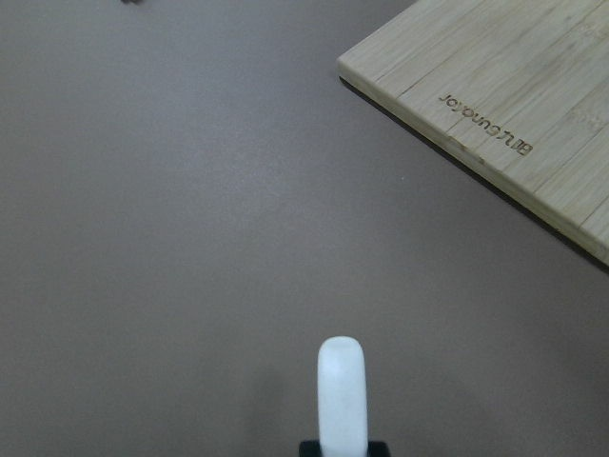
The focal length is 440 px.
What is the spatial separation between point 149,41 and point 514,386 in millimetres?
395

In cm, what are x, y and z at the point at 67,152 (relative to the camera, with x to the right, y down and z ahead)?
(-18.8, -5.9, 34.7)

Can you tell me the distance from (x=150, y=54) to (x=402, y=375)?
33.9 centimetres

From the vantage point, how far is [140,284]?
0.932 ft

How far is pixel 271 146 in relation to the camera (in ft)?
1.067

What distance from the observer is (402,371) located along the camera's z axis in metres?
0.239

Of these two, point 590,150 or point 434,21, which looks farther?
point 434,21

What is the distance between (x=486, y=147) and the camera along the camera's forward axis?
0.281 metres

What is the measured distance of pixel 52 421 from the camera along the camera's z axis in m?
0.249

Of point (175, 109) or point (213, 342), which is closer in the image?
point (213, 342)

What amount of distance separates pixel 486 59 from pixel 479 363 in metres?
0.213

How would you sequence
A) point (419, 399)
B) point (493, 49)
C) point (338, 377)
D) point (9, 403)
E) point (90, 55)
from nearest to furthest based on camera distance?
point (338, 377) < point (419, 399) < point (9, 403) < point (493, 49) < point (90, 55)

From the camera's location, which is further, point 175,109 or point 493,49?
point 175,109

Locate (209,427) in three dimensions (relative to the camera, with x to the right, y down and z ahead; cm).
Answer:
(-5.2, 10.8, 23.7)

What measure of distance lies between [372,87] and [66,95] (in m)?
0.263

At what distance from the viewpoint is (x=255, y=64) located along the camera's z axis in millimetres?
369

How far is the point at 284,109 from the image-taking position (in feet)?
1.118

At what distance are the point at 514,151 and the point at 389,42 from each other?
13.1cm

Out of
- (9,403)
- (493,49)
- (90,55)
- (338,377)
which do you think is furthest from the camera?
(90,55)

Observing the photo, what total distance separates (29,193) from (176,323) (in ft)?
0.547

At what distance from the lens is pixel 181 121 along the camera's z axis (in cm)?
34.8

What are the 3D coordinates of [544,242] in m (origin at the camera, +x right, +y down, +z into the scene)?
(0.144, 0.009, 0.264)

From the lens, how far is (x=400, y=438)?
0.223 m
